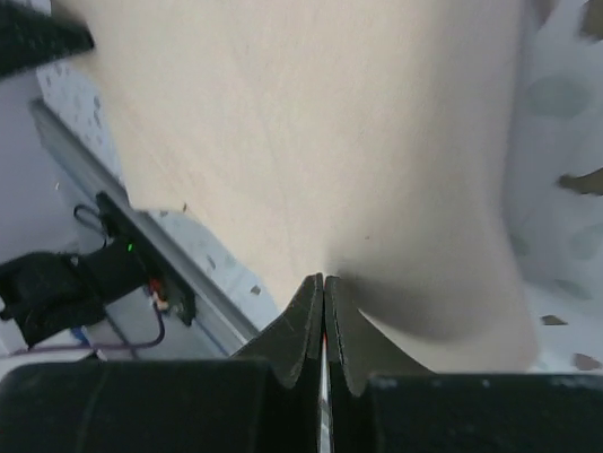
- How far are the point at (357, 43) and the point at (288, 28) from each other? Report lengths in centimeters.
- About 2.8 centimeters.
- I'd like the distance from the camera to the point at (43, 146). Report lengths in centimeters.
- The camera is 69.1 centimeters from the point at (43, 146).
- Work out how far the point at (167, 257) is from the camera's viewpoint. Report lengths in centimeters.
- About 48.0 centimeters.
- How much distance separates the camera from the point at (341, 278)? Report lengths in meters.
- 0.151 meters.
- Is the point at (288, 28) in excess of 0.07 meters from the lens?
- Yep.
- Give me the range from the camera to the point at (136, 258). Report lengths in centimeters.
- The depth is 52.1 centimeters.
